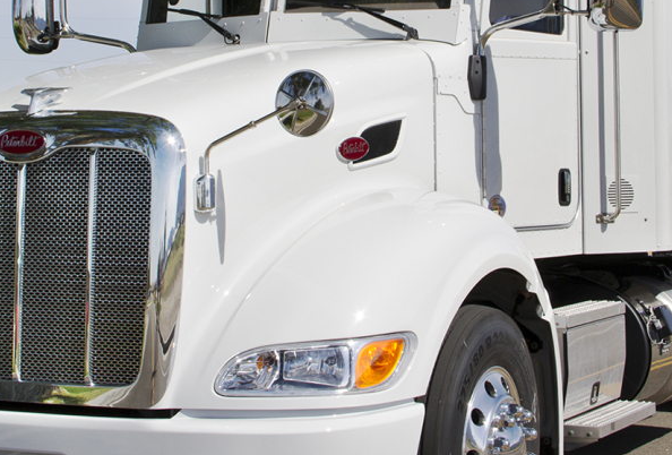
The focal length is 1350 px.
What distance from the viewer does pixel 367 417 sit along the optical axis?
450cm

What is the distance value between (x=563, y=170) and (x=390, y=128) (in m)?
1.35

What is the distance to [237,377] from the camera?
177 inches

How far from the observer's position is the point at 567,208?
6.45m

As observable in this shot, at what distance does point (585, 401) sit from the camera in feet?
20.8

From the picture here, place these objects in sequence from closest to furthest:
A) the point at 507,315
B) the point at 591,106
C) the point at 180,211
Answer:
the point at 180,211, the point at 507,315, the point at 591,106

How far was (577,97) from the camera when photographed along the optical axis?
21.4 ft

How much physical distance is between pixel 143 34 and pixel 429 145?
1.86 m

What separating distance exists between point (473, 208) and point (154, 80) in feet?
4.44

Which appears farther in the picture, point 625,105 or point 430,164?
point 625,105

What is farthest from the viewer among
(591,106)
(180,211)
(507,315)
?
(591,106)

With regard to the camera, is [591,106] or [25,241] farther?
[591,106]

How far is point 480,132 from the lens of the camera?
5.82 m

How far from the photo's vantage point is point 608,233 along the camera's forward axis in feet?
22.0

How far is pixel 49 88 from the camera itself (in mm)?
5130

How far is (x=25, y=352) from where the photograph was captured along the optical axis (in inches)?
186

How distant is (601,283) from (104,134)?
11.3 feet

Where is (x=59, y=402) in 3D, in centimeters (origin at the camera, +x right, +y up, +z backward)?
(-93, -59, -464)

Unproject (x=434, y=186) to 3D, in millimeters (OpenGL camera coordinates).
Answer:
(407, 171, -5556)

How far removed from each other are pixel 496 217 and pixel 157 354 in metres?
1.61

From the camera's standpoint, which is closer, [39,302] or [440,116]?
[39,302]

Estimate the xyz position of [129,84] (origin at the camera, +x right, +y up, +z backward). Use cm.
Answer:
(-77, 53, -502)

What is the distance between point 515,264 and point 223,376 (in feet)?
4.62
